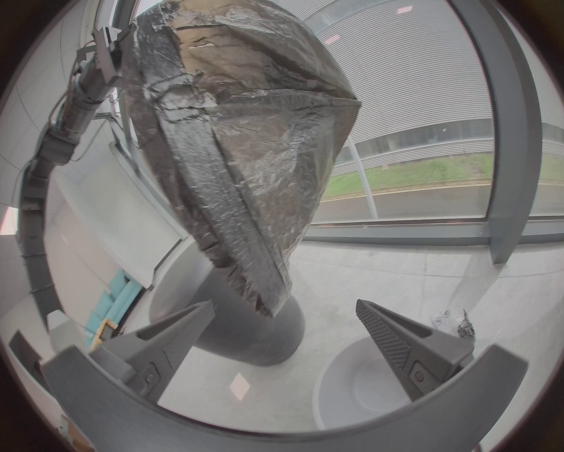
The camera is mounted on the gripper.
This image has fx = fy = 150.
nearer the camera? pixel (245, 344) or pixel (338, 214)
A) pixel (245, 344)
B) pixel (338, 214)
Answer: A
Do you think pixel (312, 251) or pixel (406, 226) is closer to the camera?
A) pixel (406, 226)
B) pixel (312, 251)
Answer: A
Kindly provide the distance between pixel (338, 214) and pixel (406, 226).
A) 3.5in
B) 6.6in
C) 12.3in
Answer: C
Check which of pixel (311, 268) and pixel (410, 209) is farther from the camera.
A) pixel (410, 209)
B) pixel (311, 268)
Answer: B
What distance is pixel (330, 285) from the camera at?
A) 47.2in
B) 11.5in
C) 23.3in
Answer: C
